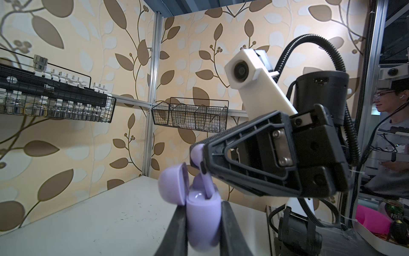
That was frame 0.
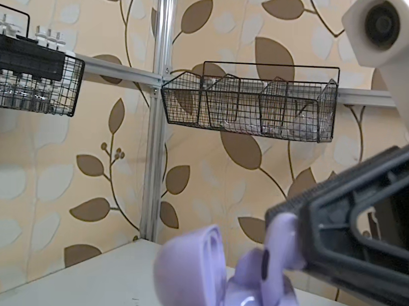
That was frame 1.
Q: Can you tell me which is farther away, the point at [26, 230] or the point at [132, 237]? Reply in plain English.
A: Of the point at [26, 230] and the point at [132, 237], the camera is farther from the point at [132, 237].
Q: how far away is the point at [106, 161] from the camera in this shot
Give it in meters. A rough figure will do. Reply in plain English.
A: The point at [106, 161] appears at a camera distance of 0.87 meters.
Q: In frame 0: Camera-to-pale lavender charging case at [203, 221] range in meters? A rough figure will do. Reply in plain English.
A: The camera is separated from the pale lavender charging case at [203, 221] by 0.07 meters.
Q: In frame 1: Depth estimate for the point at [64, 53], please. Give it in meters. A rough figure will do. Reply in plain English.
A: The point at [64, 53] appears at a camera distance of 0.55 meters.
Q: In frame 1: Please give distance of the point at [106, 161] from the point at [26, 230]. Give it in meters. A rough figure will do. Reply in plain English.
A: Measured point to point, the point at [106, 161] and the point at [26, 230] are 0.21 meters apart.
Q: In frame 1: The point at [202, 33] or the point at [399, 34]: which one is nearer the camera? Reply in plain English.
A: In the depth comparison of the point at [202, 33] and the point at [399, 34], the closer one is the point at [399, 34].
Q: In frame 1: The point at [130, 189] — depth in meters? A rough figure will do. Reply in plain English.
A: Seen from the camera, the point at [130, 189] lies at a depth of 0.95 meters.
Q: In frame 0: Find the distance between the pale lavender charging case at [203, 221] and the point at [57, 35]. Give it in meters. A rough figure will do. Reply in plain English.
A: The direct distance between the pale lavender charging case at [203, 221] and the point at [57, 35] works out to 0.72 meters.
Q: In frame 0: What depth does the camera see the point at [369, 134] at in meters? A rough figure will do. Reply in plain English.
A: The point at [369, 134] is at a depth of 0.54 meters.
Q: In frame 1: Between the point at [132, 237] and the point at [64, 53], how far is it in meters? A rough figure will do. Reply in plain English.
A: distance from the point at [64, 53] to the point at [132, 237] is roughly 0.56 meters
